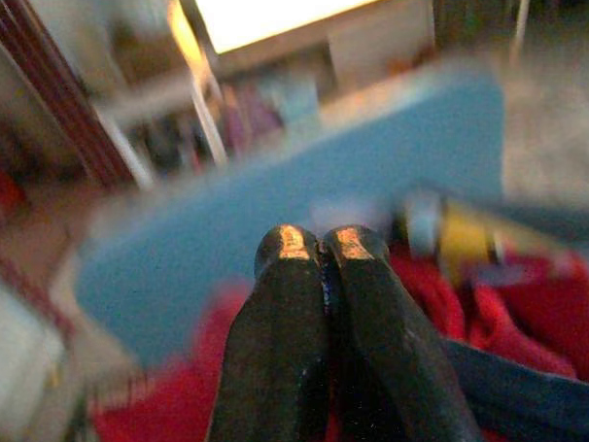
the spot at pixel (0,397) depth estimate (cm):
91.5
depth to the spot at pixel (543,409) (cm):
10.3
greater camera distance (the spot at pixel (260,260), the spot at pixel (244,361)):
spot at pixel (260,260)
